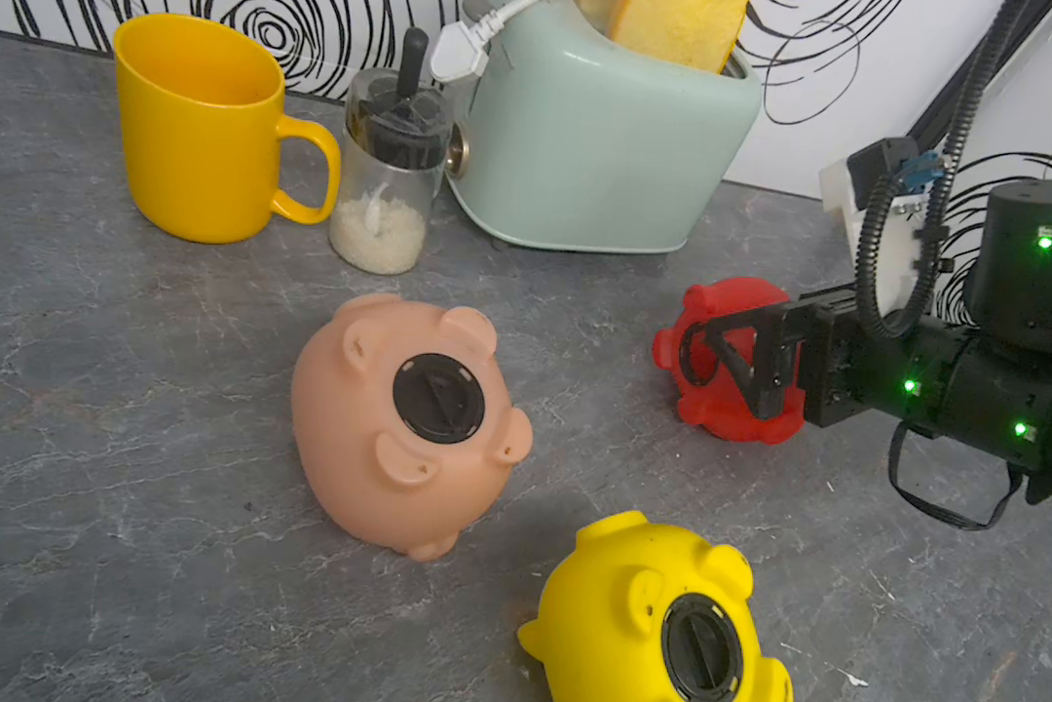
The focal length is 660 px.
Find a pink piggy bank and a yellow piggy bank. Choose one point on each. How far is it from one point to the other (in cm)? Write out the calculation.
Pink piggy bank: at (414, 435), depth ≈ 28.8 cm
Yellow piggy bank: at (667, 687), depth ≈ 26.8 cm
Difference across the image ≈ 14.5 cm
Depth difference = 28.8 - 26.8 = 2.0 cm
Total distance = √(difference across the image² + depth difference²) = √(14.5² + 2.0²) = 14.6 cm
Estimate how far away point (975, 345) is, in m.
0.333
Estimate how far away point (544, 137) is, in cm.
45.8
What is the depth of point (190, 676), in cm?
28.2
